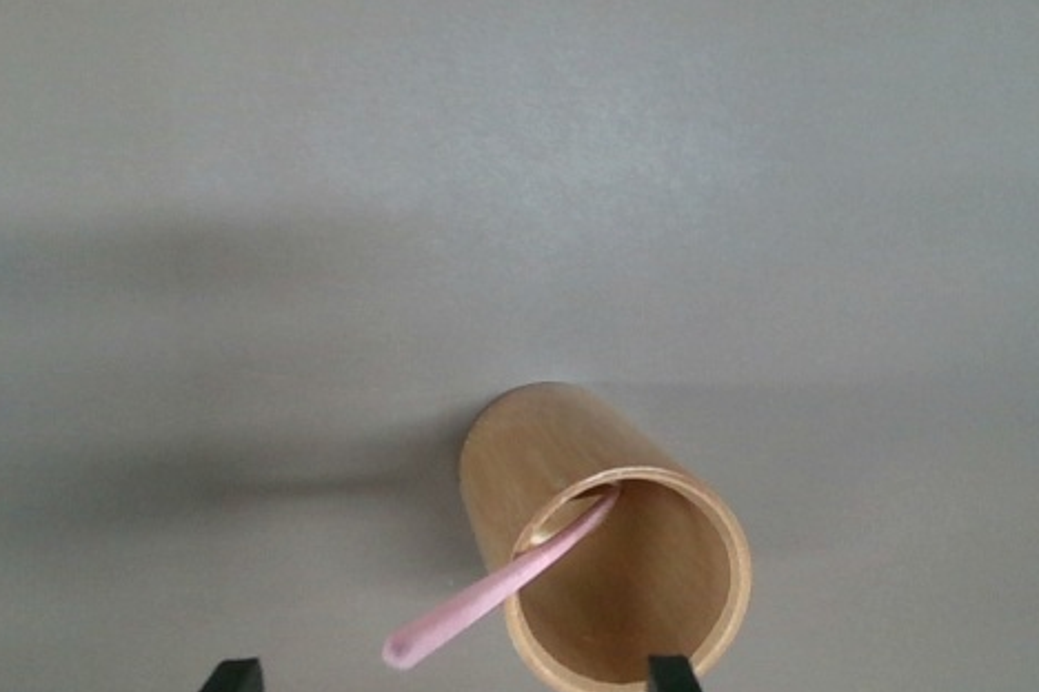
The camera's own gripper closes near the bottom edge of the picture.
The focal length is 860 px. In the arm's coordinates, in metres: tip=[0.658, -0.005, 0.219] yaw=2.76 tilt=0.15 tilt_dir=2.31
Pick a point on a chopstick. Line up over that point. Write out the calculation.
Chopstick: at (496, 602)
Where the gripper would land: (414, 421)
Offset right in the image ≈ 0.016 m
Offset up in the image ≈ -0.012 m
Image right, in the arm's axes = (cos(yaw), sin(yaw)) = (cos(2.76), sin(2.76)) = (-0.928, 0.372)
Image up, in the arm's axes = (-sin(yaw), cos(yaw)) = (-0.372, -0.928)
Move = offset right × image right + offset up × image up = 0.016 × (-0.928, 0.372) + (-0.012) × (-0.372, -0.928) = (-0.010, 0.017) m
New position = tip + move = (0.658, -0.005) + (-0.010, 0.017) = (0.648, 0.012) m
Distance to move = √((-0.010)² + 0.017²) = 0.01972 m
Already lined up (within 0.02 m)? 0.01972 < 0.02, so yes
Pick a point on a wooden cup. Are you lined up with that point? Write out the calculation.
Wooden cup: at (629, 560)
Where the gripper would land: (414, 421)
Offset right in the image ≈ 0.083 m
Offset up in the image ≈ -0.048 m
Image right, in the arm's axes = (cos(yaw), sin(yaw)) = (cos(2.76), sin(2.76)) = (-0.928, 0.372)
Image up, in the arm's axes = (-sin(yaw), cos(yaw)) = (-0.372, -0.928)
Move = offset right × image right + offset up × image up = 0.083 × (-0.928, 0.372) + (-0.048) × (-0.372, -0.928) = (-0.059, 0.075) m
New position = tip + move = (0.658, -0.005) + (-0.059, 0.075) = (0.599, 0.070) m
Distance to move = √((-0.059)² + 0.075²) = 0.095 m
Lined up (within 0.02 m)? 0.095 ≥ 0.02, so no
